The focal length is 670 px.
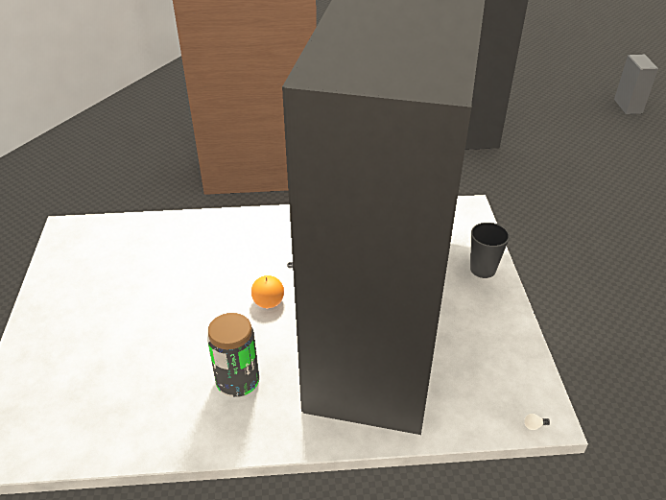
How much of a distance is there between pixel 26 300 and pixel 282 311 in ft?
1.718

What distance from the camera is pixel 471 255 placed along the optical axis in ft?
4.534

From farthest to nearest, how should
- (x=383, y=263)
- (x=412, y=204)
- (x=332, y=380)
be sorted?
(x=332, y=380) > (x=383, y=263) > (x=412, y=204)

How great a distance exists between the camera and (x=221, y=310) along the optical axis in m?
1.330

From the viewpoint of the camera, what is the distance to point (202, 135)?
2.643 metres

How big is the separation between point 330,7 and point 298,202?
28.2cm

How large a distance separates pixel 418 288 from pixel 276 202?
6.400 ft

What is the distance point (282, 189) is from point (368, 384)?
6.145ft

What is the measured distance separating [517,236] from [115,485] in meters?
1.940

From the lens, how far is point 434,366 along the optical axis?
122.3 centimetres

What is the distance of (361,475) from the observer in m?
1.853

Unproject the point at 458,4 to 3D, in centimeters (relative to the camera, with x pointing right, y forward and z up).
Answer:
(17.2, 91.7, 33.6)

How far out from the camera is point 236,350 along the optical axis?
1.089 meters

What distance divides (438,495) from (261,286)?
89.5 centimetres

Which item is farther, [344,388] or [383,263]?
[344,388]

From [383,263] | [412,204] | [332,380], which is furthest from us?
[332,380]

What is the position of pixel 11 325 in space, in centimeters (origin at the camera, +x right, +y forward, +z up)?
(-62.8, 130.0, -14.8)

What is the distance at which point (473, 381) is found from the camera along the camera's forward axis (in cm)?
119.7

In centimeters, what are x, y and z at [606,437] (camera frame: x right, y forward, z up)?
(79.9, 194.3, -54.8)

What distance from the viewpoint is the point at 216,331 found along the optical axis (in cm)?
109.7

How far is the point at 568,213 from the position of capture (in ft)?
8.967
